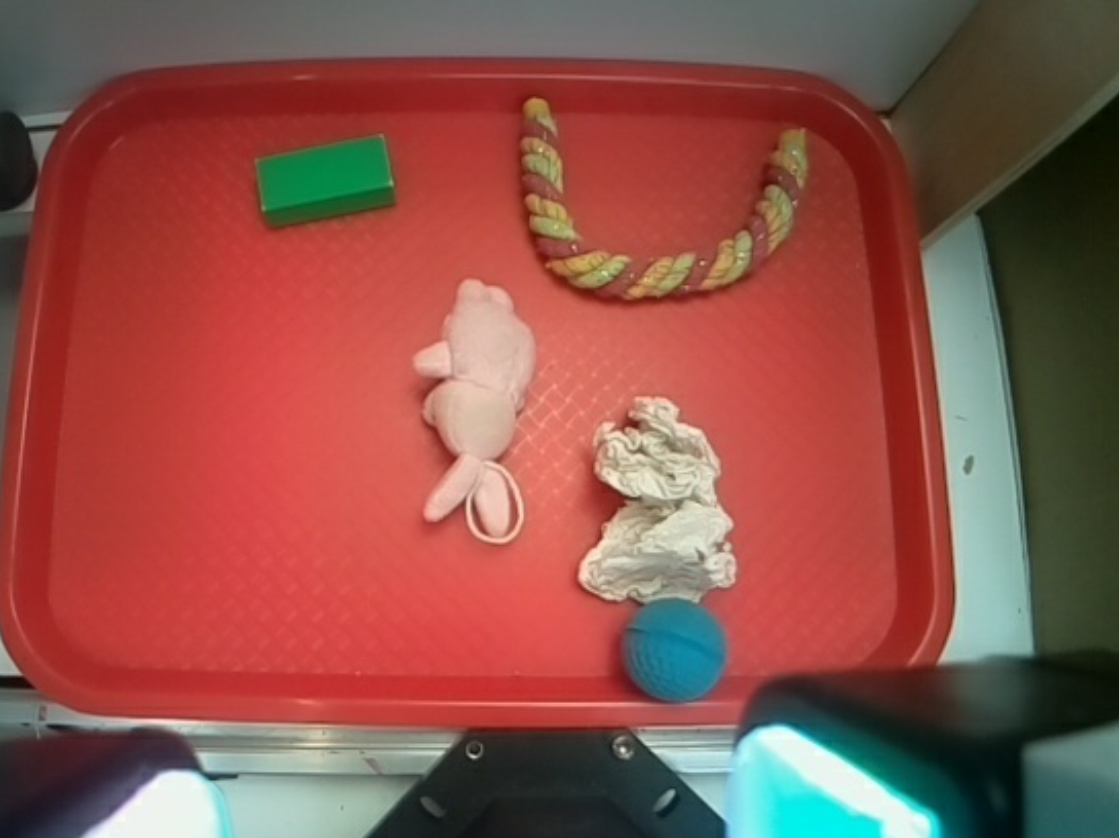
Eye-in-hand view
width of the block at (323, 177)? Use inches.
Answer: About 1.3 inches across.
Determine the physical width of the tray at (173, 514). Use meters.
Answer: 0.407 meters, roughly.
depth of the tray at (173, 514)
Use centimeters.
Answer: It's 29.1 centimeters away.
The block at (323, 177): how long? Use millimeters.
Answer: 60 millimeters.
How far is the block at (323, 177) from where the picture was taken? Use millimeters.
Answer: That's 301 millimeters.
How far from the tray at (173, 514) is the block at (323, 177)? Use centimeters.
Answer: I get 16.4 centimeters.
